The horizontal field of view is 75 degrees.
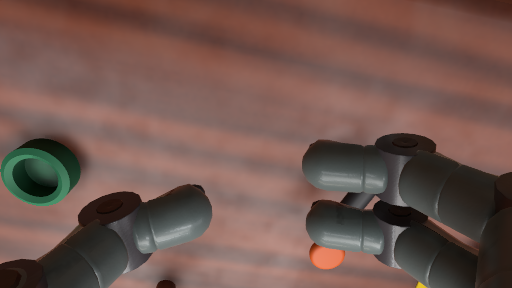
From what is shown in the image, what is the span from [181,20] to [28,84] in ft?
0.39

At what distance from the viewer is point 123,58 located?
0.23m

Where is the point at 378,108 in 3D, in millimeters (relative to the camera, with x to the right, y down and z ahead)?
(92, -27, 253)

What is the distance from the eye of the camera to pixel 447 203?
0.257 feet

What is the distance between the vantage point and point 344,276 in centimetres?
31.6

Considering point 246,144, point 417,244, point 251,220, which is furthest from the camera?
point 251,220

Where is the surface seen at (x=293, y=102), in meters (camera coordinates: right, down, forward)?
(0.028, -0.031, 0.248)

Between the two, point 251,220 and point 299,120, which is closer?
point 299,120

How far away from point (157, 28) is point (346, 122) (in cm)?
15.1

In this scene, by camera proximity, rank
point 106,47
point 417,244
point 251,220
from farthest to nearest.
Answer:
point 251,220
point 106,47
point 417,244

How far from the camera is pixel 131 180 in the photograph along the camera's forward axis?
0.27m

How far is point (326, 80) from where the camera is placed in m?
0.24

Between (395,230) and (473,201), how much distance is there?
2.9 cm

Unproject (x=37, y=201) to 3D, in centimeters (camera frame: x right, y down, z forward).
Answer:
(-16.3, 4.3, 25.0)

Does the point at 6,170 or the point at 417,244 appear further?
the point at 6,170

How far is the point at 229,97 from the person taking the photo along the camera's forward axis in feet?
0.80

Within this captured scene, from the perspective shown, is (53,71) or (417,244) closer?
(417,244)

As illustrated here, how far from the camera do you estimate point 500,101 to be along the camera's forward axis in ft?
0.83

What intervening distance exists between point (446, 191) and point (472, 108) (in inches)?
8.53

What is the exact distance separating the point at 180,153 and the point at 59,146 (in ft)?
0.29

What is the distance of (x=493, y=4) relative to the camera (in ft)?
0.75

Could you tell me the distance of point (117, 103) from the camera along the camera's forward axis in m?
0.24

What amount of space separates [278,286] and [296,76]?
0.653 ft
